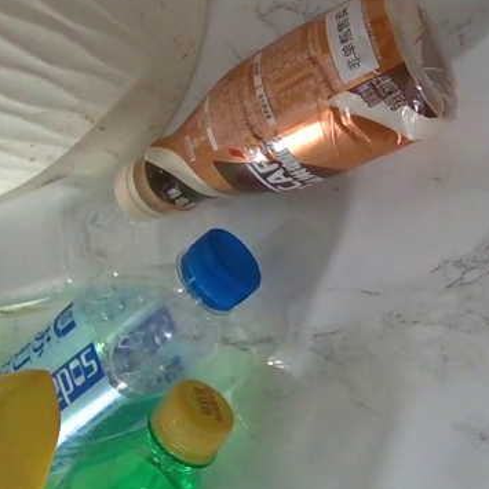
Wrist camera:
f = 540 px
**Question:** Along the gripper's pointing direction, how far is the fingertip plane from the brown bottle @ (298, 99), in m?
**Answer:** 0.118 metres.

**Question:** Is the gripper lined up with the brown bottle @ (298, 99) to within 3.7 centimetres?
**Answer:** Yes.

